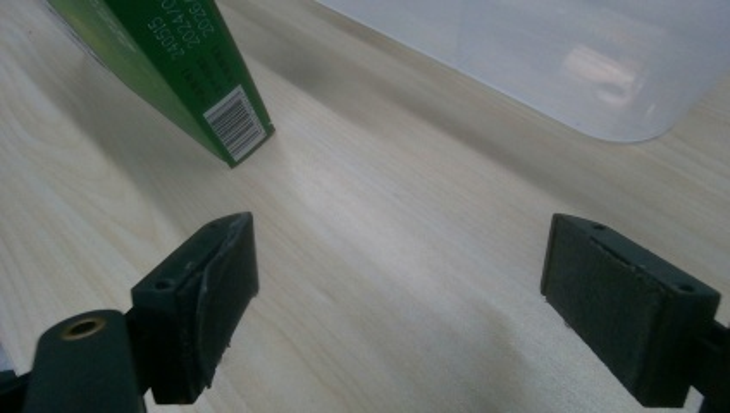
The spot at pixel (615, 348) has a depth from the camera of 2.9 inches.
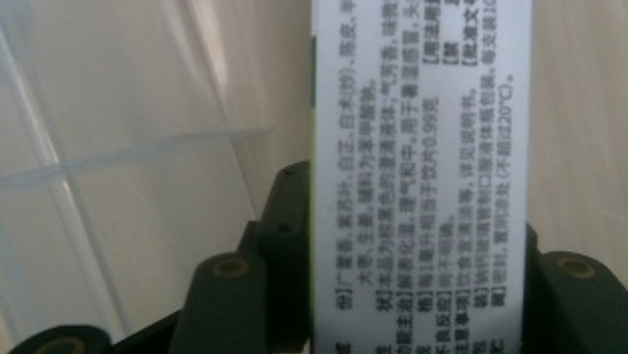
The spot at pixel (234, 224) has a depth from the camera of 6.6 inches.
